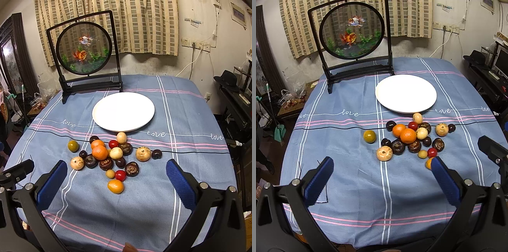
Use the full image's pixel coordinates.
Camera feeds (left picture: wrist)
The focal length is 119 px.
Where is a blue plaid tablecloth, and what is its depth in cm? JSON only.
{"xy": [186, 116], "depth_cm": 43.2}
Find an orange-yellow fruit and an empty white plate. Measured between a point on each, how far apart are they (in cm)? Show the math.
Orange-yellow fruit: pixel (116, 186), depth: about 27.2 cm
Empty white plate: pixel (99, 114), depth: about 50.5 cm
Offset across the image: about 21.6 cm
Depth offset = 50.5 - 27.2 = 23.3 cm
Distance = sqrt(offset across the image^2 + depth offset^2) = sqrt(21.6^2 + 23.3^2) = 31.8 cm
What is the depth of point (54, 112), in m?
0.582
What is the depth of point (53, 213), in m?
0.237
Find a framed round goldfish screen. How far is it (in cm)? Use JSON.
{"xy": [83, 52], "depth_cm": 50.5}
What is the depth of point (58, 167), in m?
0.094
